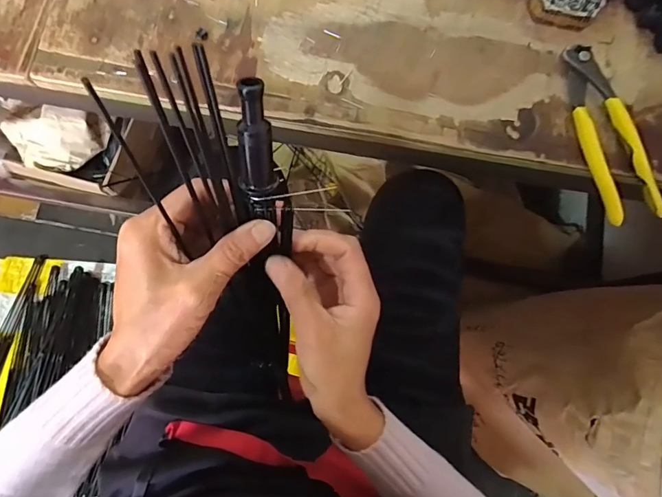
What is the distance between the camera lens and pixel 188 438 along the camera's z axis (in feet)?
1.340

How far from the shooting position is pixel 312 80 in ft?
1.277

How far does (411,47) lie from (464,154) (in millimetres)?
114

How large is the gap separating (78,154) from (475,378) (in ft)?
3.013

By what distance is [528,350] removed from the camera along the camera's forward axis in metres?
0.683

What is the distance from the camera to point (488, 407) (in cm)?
87.9

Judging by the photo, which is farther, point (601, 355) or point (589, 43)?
point (601, 355)

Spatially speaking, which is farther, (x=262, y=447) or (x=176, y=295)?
(x=262, y=447)

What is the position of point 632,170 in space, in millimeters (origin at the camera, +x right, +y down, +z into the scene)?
(257, -67, 374)

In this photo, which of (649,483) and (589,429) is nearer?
(649,483)

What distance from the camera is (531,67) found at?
39.9cm

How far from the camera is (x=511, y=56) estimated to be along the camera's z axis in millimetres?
401

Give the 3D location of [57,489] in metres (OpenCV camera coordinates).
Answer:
(-0.191, 0.168, 0.283)

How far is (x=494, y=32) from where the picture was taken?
0.406 metres

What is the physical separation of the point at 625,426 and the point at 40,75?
0.711 m

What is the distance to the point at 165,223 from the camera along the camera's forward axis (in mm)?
241

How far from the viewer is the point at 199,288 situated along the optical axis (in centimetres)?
23.5

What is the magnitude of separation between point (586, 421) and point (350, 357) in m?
0.411

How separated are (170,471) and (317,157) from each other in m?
0.877

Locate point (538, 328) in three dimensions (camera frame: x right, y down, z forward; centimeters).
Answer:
(34.3, 13.3, 71.4)

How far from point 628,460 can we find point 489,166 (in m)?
0.735

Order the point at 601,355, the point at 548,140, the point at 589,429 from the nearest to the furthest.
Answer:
1. the point at 548,140
2. the point at 589,429
3. the point at 601,355

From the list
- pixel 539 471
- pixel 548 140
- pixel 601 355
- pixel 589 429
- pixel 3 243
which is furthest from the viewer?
pixel 3 243
